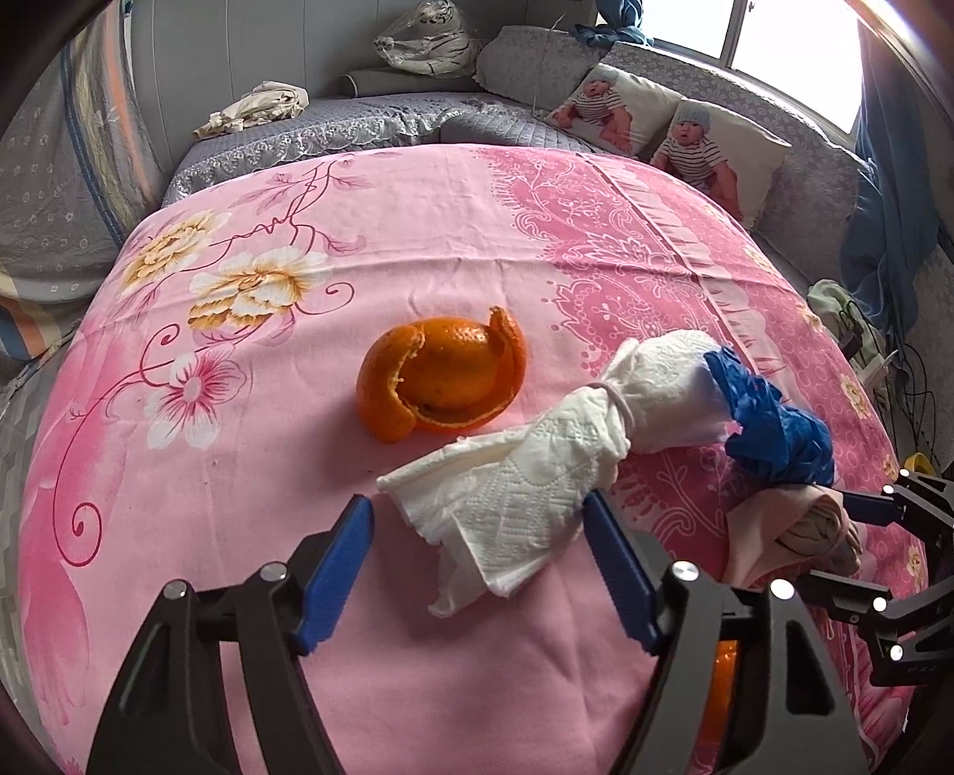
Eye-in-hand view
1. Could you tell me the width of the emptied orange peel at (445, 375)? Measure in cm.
4.4
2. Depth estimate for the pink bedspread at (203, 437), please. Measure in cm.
13.2
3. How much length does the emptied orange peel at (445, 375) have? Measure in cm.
6.6
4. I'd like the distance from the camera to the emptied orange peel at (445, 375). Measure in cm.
13.4
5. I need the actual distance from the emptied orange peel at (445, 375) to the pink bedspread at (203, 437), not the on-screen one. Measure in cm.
11.5
